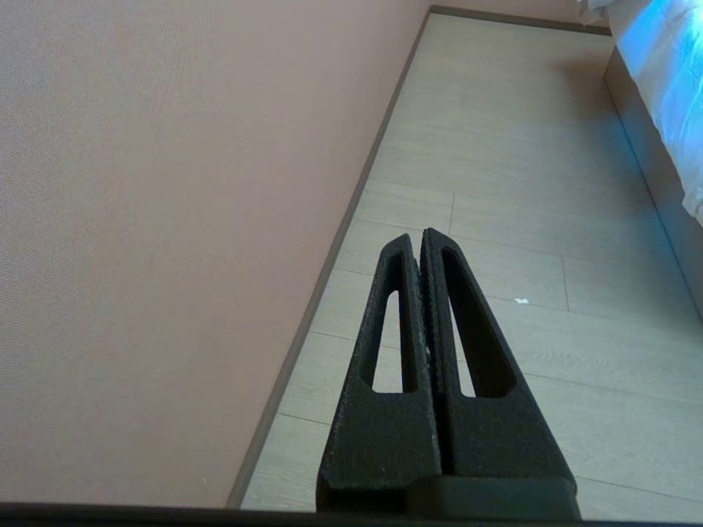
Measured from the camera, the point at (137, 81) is 0.351 m away.
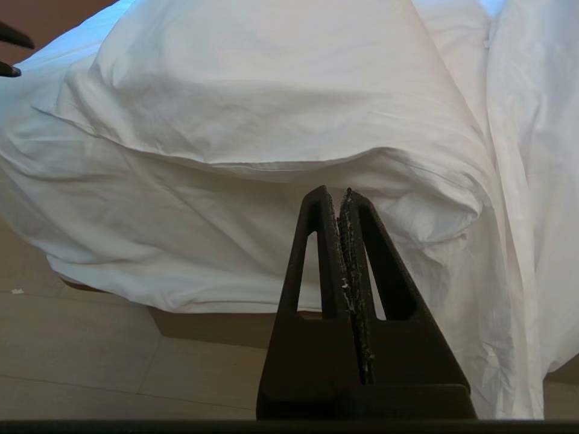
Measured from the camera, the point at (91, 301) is 0.976 m away.
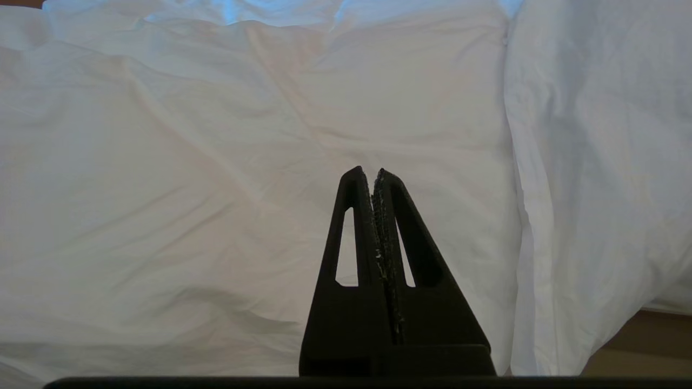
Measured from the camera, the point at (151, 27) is 0.531 m away.
